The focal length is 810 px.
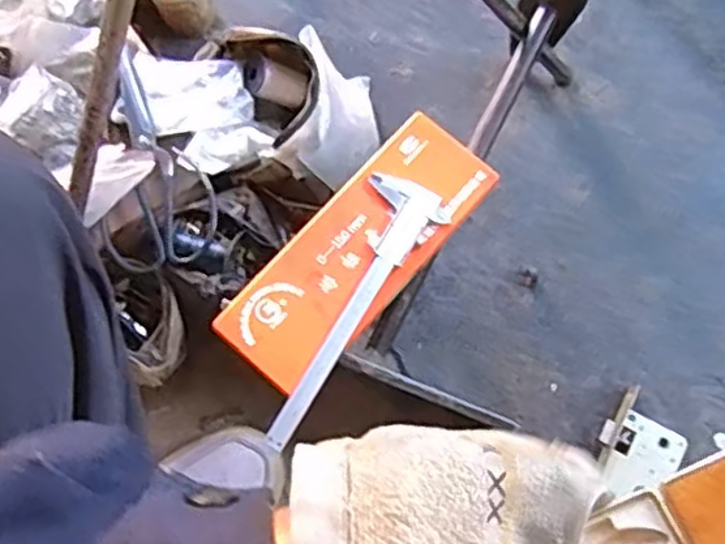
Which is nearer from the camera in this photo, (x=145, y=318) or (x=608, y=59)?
(x=145, y=318)

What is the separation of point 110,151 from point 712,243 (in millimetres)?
547

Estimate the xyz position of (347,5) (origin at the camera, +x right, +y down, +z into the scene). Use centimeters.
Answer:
(-1.5, -26.3, 79.5)

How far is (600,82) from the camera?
30.97 inches

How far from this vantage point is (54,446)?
28.5 cm

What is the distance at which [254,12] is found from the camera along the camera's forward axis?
2.559ft

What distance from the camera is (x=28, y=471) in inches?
10.51

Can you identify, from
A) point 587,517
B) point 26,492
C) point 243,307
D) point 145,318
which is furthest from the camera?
point 145,318

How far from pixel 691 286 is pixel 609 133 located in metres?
0.164

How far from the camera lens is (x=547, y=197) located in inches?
30.01

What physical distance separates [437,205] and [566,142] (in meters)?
0.211

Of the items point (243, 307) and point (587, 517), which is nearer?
point (587, 517)

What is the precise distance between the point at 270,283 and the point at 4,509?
362 millimetres

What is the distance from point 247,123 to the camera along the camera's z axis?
0.685 meters

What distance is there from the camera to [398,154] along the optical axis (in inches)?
25.40

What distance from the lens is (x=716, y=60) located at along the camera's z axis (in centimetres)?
79.0

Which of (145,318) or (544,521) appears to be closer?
(544,521)

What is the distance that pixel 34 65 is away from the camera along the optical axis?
638 mm

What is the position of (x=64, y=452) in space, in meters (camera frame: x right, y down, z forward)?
(-0.104, 0.063, 0.285)

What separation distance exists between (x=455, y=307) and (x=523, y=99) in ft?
0.695

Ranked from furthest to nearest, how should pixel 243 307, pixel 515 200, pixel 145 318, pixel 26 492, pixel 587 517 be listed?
pixel 515 200
pixel 145 318
pixel 243 307
pixel 587 517
pixel 26 492

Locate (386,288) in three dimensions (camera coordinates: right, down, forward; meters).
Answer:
(0.018, 0.013, 0.618)

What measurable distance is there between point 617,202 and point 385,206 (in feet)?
0.851
